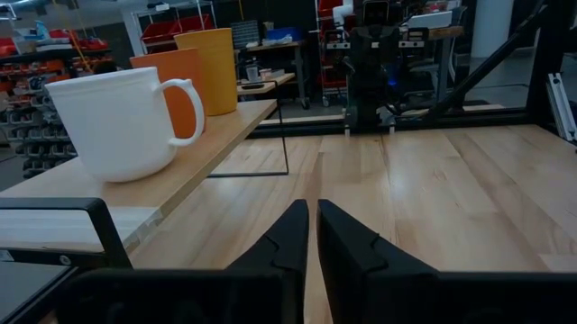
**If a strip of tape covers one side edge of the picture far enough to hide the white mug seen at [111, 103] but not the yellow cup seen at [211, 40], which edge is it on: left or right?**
left

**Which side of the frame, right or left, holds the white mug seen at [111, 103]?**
left

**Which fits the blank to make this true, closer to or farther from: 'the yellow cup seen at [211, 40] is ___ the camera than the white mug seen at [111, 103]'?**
farther from

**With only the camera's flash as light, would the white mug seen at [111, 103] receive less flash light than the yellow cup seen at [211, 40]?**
no

